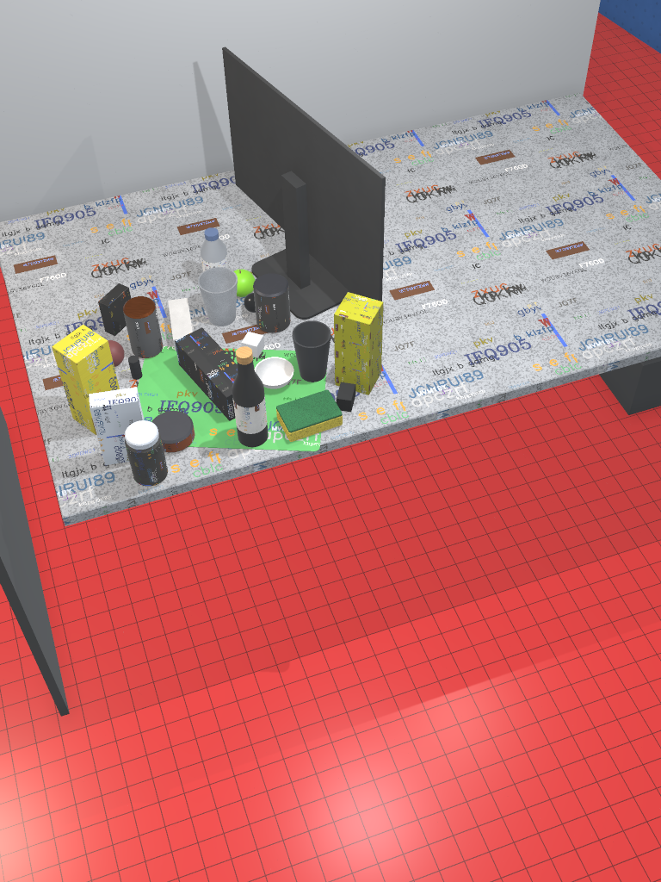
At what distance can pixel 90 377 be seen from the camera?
2.025 m

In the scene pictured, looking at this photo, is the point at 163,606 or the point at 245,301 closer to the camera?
the point at 245,301

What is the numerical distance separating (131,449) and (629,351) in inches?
41.39

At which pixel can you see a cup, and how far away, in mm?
(219, 295), 2240 mm

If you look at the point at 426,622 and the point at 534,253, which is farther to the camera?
the point at 426,622

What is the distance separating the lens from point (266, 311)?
2.257 m

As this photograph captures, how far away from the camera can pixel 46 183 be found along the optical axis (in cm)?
253.4

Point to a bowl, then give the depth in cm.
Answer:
(274,372), 222.5 cm

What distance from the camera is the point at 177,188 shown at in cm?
264.4

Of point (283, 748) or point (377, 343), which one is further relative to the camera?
point (283, 748)

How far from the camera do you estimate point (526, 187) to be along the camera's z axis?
2624mm

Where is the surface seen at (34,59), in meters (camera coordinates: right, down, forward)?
(-0.634, -0.818, 2.308)

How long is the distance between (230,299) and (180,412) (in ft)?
0.971

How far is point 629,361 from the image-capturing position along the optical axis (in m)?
2.256

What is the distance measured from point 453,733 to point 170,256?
1.267 m

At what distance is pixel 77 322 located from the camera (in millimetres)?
2339

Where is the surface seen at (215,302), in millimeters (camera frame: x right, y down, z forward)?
(-241, -290, 2260)

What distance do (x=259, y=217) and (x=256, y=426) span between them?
28.20 inches

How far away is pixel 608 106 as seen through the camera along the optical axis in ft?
13.345
